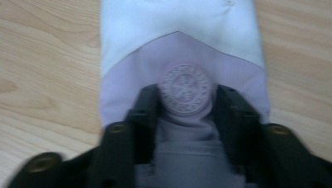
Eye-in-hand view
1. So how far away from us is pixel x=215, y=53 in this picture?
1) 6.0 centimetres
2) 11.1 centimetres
2
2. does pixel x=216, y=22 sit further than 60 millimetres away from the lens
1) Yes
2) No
1
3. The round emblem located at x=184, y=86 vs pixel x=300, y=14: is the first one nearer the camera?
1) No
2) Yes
2
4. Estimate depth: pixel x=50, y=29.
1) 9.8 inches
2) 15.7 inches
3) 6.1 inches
3
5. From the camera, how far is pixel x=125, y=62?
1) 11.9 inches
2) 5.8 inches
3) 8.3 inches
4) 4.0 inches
4
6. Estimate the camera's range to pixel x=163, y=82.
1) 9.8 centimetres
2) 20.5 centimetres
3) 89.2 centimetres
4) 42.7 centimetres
1
